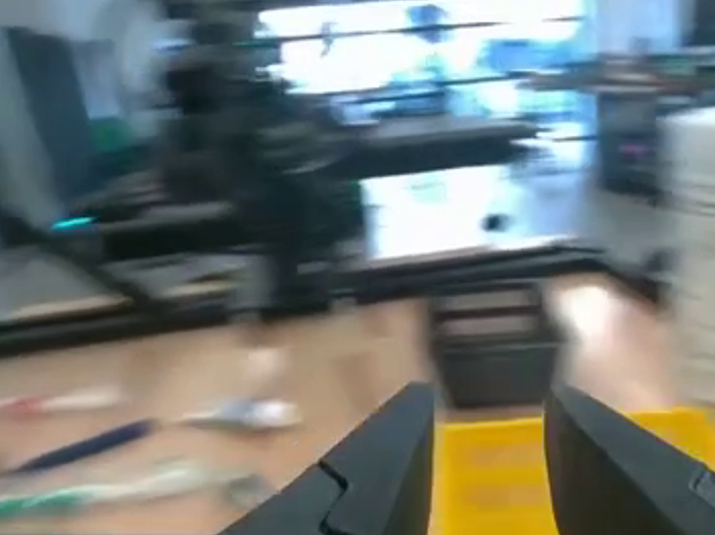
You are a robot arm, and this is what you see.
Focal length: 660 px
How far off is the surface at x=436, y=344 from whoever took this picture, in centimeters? Depth: 50.2 cm.
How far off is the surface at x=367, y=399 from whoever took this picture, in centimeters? Depth: 53.3 cm.
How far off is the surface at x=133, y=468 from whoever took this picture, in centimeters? Depth: 48.0 cm.
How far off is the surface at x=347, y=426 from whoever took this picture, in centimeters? Depth: 49.8 cm.
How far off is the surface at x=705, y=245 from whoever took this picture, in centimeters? Depth: 33.9 cm.
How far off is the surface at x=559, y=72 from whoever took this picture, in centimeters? Depth: 423.1 cm.
